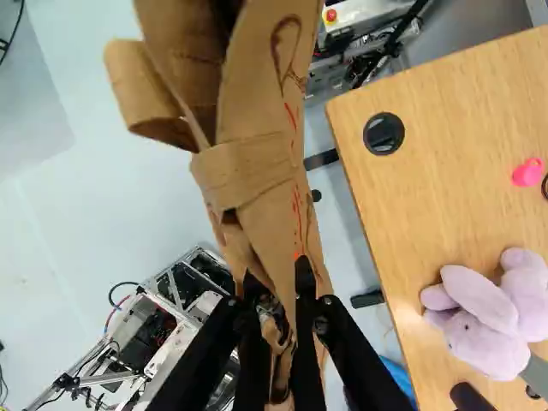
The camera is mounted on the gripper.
Operator: depth from camera for point <127, 198>
(in centimeters)
Robot: 115
Operator: Give me the depth of point <170, 196>. (in centimeters)
Robot: 116
Operator: How far into the scene is point <59, 29>, counting from the camera (centimeters)?
Robot: 101
Operator: nearer the camera? point <422, 195> or point <339, 182>
Robot: point <422, 195>
Operator: Farther one, point <378, 305> or point <335, 305>?
Robot: point <378, 305>
